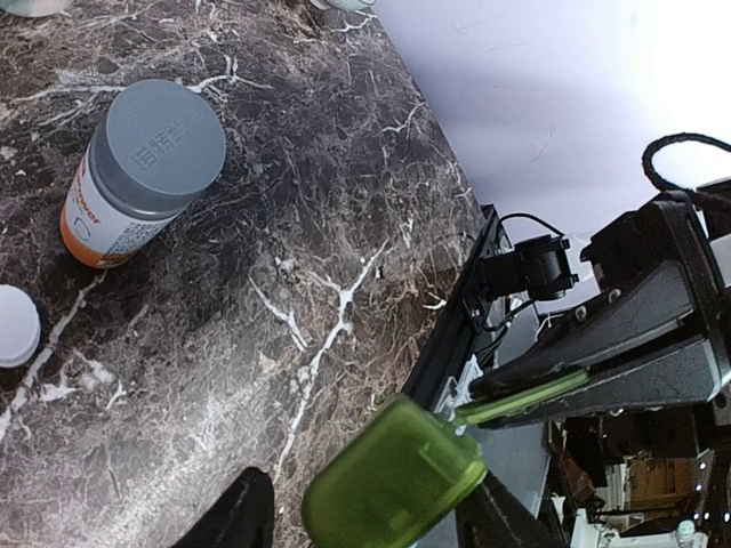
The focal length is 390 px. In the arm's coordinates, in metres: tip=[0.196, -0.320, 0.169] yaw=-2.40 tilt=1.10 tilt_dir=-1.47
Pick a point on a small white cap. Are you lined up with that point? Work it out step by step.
Small white cap: at (18, 314)
Going straight down, the gripper lands at: (152, 440)
Error right in the picture ≈ -0.085 m
Error up in the picture ≈ 0.045 m
Picture right, in the arm's axes = (cos(yaw), sin(yaw)) = (cos(-2.40), sin(-2.40)) = (-0.737, -0.675)
Picture up, in the arm's axes = (-sin(yaw), cos(yaw)) = (0.675, -0.737)
Move = error right × picture right + error up × picture up = -0.085 × (-0.737, -0.675) + 0.045 × (0.675, -0.737) = (0.093, 0.024) m
Goal = tip + move = (0.196, -0.320) + (0.093, 0.024) = (0.289, -0.296) m
Distance to move = √(0.093² + 0.024²) = 0.096 m
Lined up (within 0.02 m)? 0.096 ≥ 0.02, so no
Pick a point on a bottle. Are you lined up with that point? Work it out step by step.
Bottle: at (155, 153)
Going straight down, the gripper lands at: (152, 440)
Error right in the picture ≈ -0.054 m
Error up in the picture ≈ 0.102 m
Picture right, in the arm's axes = (cos(yaw), sin(yaw)) = (cos(-2.40), sin(-2.40)) = (-0.737, -0.675)
Picture up, in the arm's axes = (-sin(yaw), cos(yaw)) = (0.675, -0.737)
Move = error right × picture right + error up × picture up = -0.054 × (-0.737, -0.675) + 0.102 × (0.675, -0.737) = (0.109, -0.039) m
Goal = tip + move = (0.196, -0.320) + (0.109, -0.039) = (0.305, -0.359) m
Distance to move = √(0.109² + (-0.039)²) = 0.116 m
Lined up (within 0.02 m)? 0.116 ≥ 0.02, so no
